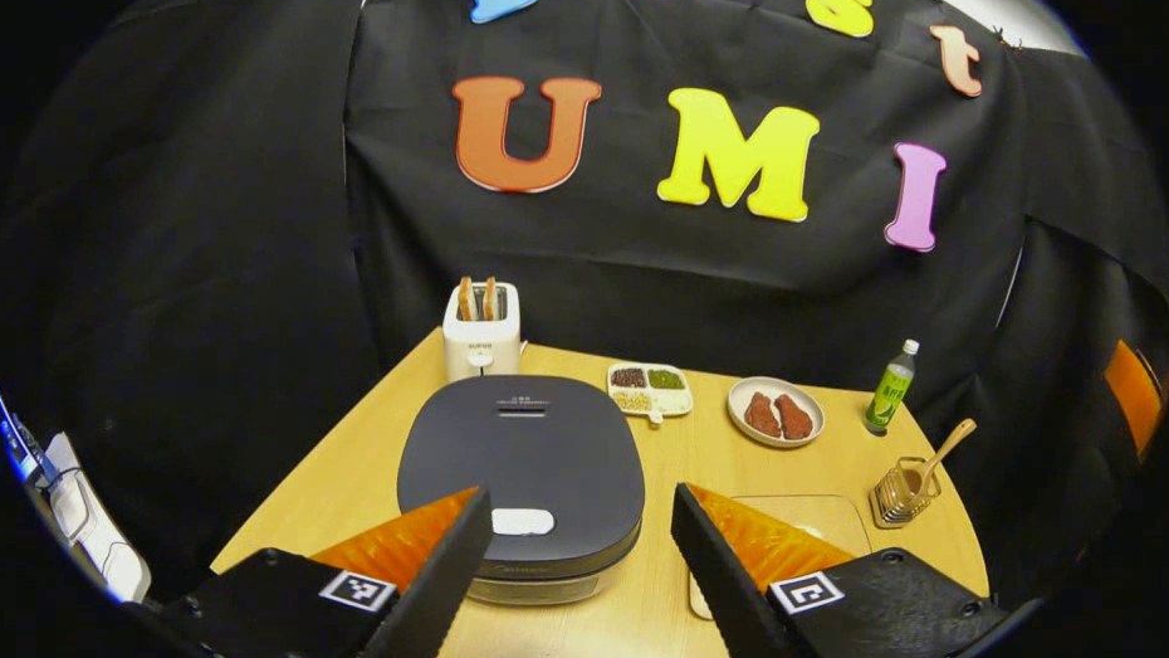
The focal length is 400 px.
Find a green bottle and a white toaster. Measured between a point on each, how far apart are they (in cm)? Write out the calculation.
Green bottle: pixel (898, 371), depth ≈ 56.5 cm
White toaster: pixel (479, 340), depth ≈ 57.1 cm
Gap across the image ≈ 71.3 cm
Depth gap = 57.1 - 56.5 = 0.6 cm
Total distance = √(gap across the image² + depth gap²) = √(71.3² + 0.6²) = 71.3 cm
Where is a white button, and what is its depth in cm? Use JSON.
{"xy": [518, 522], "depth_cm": 26.1}
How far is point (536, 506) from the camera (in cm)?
27.8
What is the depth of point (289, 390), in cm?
72.9
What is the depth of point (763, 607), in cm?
6.0
